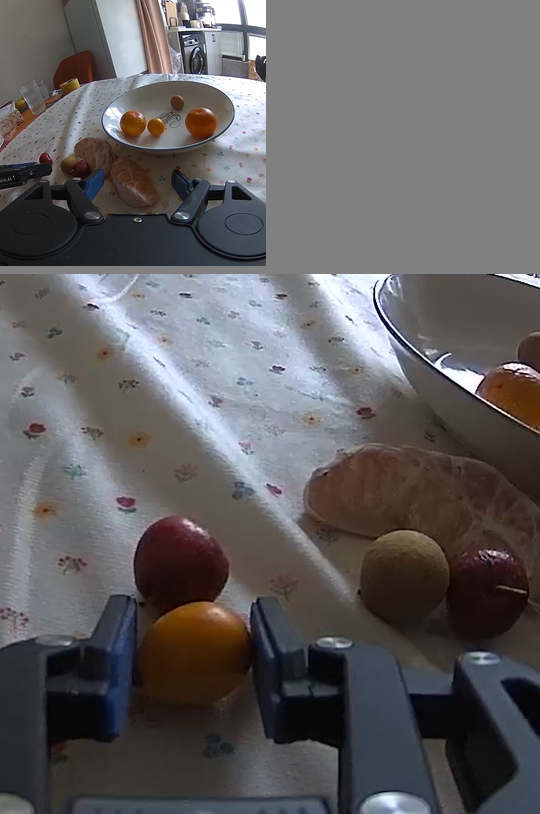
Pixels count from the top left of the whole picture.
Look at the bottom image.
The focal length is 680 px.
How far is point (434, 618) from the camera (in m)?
0.19
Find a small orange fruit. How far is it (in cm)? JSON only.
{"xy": [194, 650], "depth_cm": 13.2}
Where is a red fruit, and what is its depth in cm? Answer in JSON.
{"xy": [178, 561], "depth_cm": 17.0}
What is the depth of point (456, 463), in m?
0.22
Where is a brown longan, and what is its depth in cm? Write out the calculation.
Pixel: (403, 576)
Opposite edges: (394, 626), (413, 530)
Size in pixels = sqrt((413 - 394)^2 + (626 - 530)^2) = 98 px
Real size: about 2.7 cm
Distance from the camera = focal length * real size / size in pixels = 680 * 2.7 / 98 = 18.7 cm
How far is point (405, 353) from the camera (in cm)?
25.9
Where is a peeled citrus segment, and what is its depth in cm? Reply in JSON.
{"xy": [433, 497], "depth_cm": 21.4}
